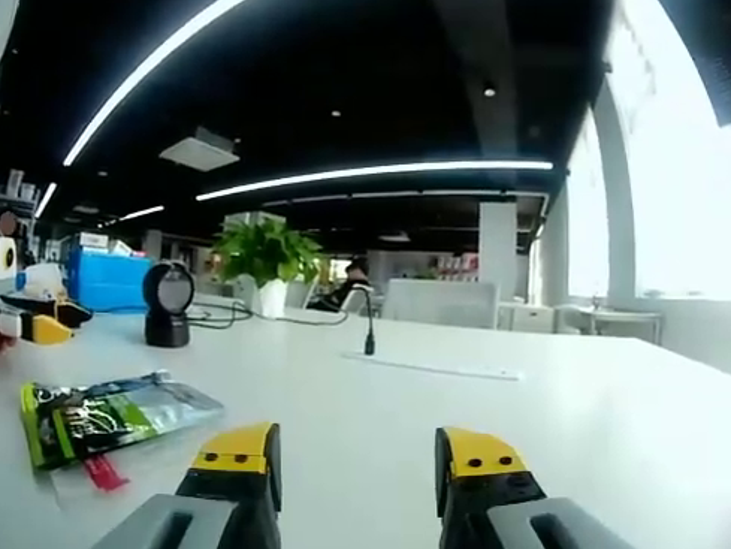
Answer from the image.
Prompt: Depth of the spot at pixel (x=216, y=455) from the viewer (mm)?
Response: 76 millimeters

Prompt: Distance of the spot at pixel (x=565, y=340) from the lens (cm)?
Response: 71.7 centimeters

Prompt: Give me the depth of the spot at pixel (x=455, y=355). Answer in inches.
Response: 22.2 inches

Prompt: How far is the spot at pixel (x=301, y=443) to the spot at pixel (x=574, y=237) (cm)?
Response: 401.7 centimeters

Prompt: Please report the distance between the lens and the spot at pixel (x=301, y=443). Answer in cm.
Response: 21.7 centimeters

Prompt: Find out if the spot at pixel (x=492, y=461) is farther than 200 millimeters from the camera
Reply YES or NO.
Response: NO

